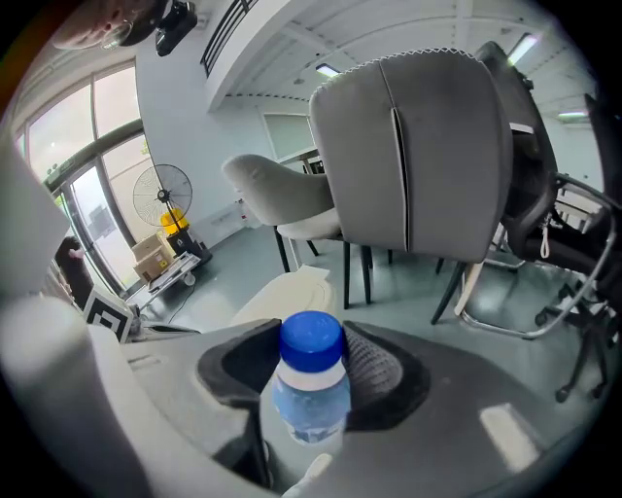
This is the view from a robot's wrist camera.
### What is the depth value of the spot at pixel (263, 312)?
33.5 centimeters

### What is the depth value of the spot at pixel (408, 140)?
17.4 centimeters

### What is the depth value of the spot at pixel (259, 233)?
216.2 centimeters

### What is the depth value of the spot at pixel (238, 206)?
253.4 centimeters

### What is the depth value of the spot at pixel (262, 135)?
276.8 centimeters

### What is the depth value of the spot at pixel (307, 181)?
41.7 centimeters

